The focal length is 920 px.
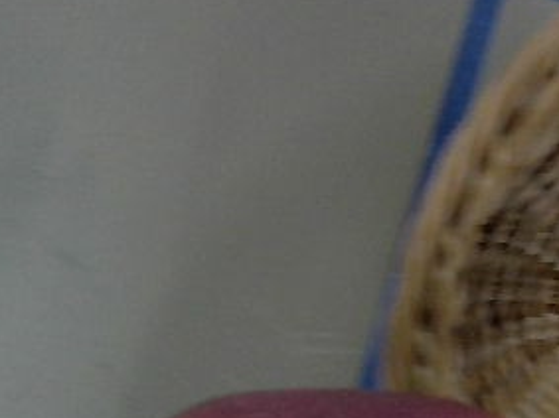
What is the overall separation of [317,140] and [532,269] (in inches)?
3.17

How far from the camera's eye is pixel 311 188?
0.293 meters

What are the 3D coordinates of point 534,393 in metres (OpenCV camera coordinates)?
(0.084, 0.061, 0.299)

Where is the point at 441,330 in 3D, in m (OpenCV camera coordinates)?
(0.042, 0.031, 0.234)

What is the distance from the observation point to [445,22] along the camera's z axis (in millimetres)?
295

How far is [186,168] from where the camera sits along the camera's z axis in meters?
0.289

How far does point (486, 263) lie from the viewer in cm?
29.0

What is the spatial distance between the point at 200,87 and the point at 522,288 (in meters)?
0.121

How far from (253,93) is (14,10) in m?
0.074

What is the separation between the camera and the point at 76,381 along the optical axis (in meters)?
0.289

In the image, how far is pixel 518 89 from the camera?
23.0 centimetres

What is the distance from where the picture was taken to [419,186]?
0.297m

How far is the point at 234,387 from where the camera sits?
295 millimetres

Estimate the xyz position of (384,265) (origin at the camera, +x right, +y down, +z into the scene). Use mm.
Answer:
(34, 18, 298)

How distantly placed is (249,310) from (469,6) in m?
0.118

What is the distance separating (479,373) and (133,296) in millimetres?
114

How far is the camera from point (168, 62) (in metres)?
0.286

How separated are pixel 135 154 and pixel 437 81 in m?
0.098
